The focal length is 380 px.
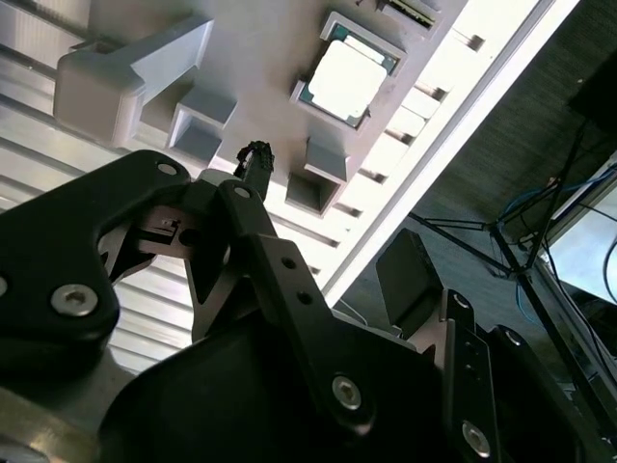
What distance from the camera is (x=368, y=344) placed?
0.292ft

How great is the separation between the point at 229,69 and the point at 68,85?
5.72 inches

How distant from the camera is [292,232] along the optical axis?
1.186 feet

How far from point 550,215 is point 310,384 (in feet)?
3.861

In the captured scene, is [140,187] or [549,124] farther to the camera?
[549,124]

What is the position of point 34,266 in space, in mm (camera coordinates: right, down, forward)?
(-46, 6, 64)

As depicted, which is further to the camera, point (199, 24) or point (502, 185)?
point (502, 185)

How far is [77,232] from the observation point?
0.245 feet

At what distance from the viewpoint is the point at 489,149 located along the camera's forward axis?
1.182m

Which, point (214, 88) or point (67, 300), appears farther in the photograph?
point (214, 88)

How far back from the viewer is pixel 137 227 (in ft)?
0.329

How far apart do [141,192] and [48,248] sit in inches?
1.13

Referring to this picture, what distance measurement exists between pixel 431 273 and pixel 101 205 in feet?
0.349

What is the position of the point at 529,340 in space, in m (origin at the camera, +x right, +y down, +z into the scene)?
(1.008, 0.505, 1.713)

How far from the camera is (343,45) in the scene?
24.3cm

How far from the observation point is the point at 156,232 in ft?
0.340

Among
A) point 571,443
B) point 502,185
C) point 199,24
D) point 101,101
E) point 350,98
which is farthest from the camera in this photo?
point 502,185

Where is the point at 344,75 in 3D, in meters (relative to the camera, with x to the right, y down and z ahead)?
(0.025, -0.102, 0.254)

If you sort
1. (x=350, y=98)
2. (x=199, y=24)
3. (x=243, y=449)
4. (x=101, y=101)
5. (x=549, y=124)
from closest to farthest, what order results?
(x=243, y=449), (x=101, y=101), (x=199, y=24), (x=350, y=98), (x=549, y=124)

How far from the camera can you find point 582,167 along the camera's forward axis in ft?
3.894

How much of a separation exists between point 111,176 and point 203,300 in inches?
1.58

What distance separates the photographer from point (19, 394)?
2.18 inches

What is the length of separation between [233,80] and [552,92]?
1125mm
